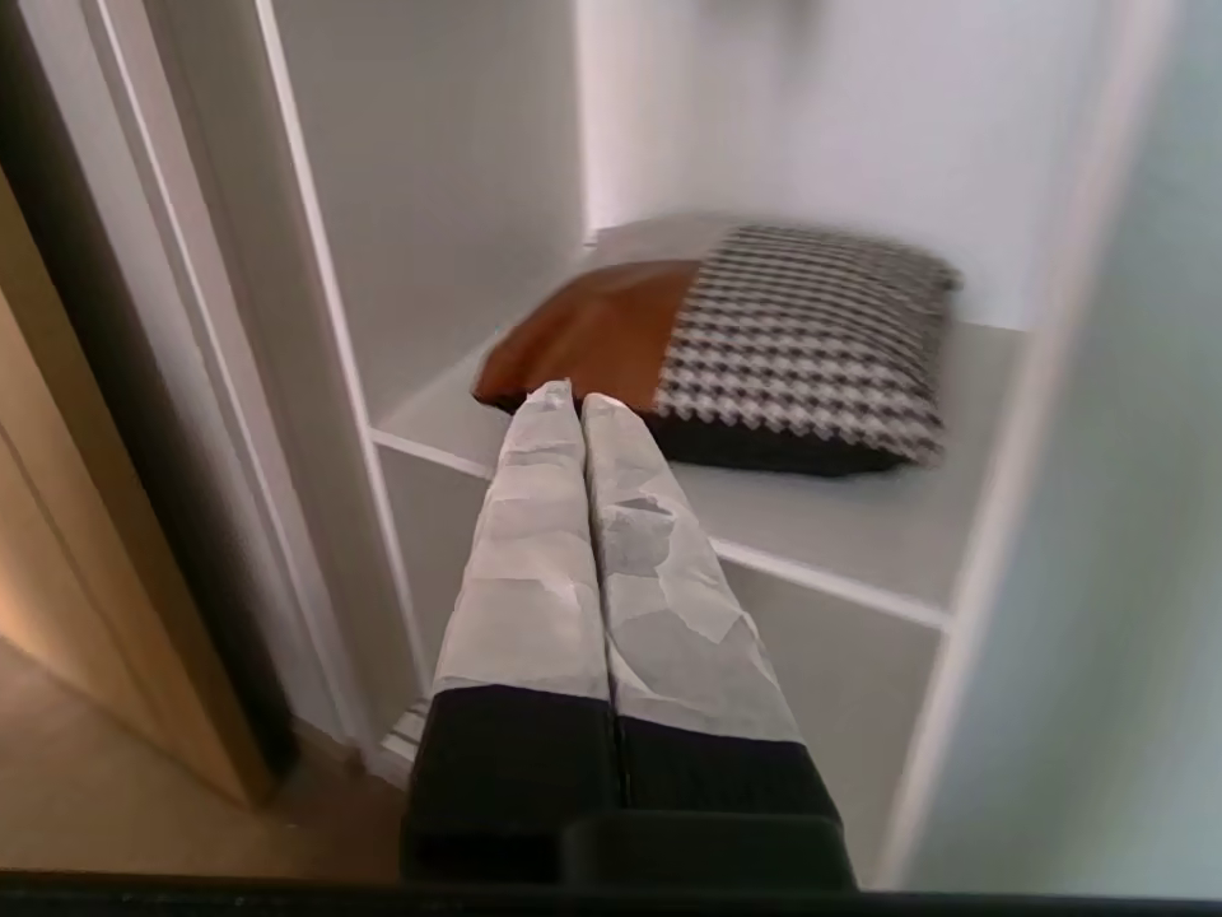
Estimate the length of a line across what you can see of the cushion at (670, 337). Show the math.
Real span ≈ 37.5 cm
Endpoints: (521, 322), (935, 364)
Span in the image = √((935 - 521)² + (364 - 322)²) = 416 px
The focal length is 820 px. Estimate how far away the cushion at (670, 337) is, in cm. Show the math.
Distance = focal length · real span / span in the image = 820 · 37.5 / 416 = 73.9 cm
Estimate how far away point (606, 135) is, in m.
1.026
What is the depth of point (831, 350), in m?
0.703
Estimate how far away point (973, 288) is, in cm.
87.6
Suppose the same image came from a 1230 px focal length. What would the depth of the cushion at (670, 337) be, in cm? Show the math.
Distance = focal length · real span / span in the image = 1230 · 37.5 / 416 = 110.9 cm
